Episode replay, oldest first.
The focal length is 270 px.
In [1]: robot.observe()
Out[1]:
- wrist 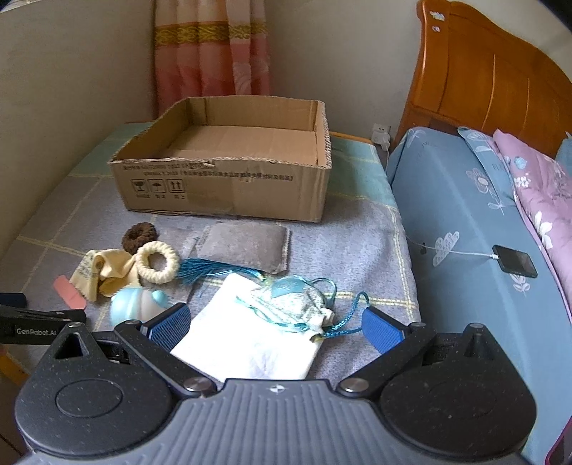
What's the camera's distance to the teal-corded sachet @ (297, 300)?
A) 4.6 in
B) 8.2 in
B
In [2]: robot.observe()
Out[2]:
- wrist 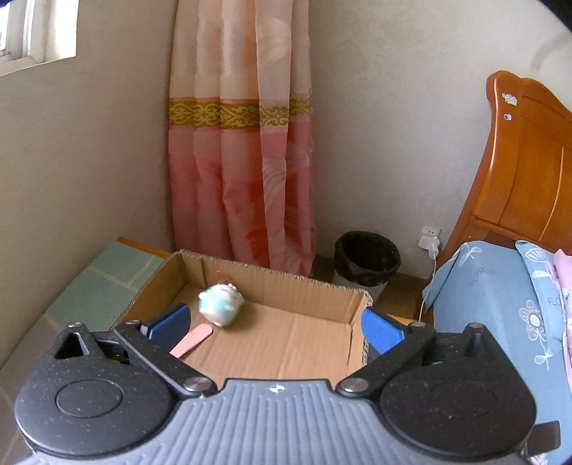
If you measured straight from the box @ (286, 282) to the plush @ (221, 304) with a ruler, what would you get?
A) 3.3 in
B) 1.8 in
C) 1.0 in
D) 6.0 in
A
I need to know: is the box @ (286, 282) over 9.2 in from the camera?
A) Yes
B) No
A
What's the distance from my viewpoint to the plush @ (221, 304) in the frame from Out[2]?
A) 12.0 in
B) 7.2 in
A
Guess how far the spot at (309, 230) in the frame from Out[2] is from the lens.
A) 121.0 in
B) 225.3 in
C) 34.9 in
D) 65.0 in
C
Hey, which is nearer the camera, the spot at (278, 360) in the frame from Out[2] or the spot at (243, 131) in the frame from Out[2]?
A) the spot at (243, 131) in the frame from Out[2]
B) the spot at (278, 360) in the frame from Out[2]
B
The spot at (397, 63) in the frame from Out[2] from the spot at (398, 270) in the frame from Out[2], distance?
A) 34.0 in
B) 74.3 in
A
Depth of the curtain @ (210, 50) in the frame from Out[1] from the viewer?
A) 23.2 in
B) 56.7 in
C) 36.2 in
A
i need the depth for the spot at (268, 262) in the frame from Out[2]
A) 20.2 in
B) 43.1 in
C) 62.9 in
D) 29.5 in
D
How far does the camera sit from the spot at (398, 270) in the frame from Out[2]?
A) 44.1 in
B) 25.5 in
A
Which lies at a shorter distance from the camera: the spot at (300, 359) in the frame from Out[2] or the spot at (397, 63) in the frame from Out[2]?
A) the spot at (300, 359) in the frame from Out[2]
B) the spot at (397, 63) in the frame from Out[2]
A
